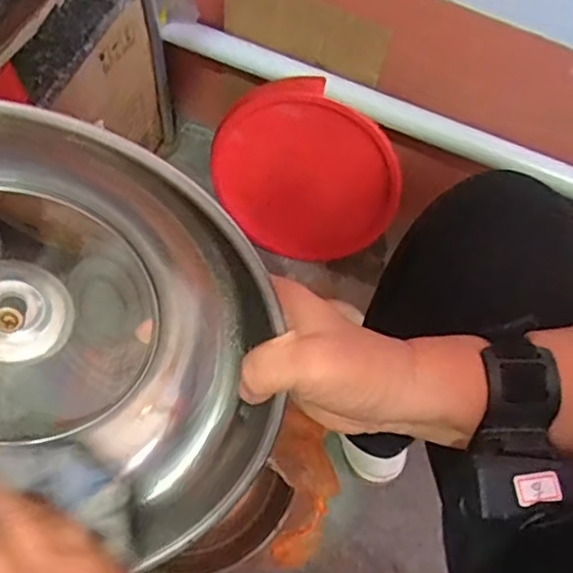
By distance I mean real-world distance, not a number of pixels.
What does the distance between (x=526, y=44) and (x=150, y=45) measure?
423 millimetres

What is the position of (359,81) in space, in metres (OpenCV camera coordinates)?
(0.083, -0.233, 0.756)

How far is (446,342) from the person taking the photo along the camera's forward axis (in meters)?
0.33

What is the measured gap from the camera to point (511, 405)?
312 mm

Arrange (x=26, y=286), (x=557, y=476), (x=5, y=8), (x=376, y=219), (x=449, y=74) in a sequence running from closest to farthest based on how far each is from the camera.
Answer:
(x=557, y=476) < (x=26, y=286) < (x=5, y=8) < (x=449, y=74) < (x=376, y=219)

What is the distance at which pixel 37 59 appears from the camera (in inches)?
23.26

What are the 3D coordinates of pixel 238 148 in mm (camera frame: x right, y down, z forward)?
(-60, -168, 802)

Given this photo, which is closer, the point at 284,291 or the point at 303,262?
the point at 284,291

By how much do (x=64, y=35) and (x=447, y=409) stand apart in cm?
52.0

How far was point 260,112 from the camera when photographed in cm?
77.6

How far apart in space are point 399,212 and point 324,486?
0.41 meters

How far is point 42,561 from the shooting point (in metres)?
0.32

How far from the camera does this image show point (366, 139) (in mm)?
761

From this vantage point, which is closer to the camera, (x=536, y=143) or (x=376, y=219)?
(x=536, y=143)

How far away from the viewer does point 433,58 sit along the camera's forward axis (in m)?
0.68

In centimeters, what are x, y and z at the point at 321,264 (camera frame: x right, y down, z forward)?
(4.6, -2.8, 87.6)

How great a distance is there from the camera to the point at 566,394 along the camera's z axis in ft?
1.05

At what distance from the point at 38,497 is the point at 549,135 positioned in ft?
2.01

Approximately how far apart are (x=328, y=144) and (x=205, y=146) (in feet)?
0.71

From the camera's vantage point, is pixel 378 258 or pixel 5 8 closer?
pixel 5 8

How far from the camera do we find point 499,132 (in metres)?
0.72

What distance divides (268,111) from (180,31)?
0.15 meters

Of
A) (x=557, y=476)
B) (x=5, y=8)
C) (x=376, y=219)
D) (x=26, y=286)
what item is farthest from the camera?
(x=376, y=219)
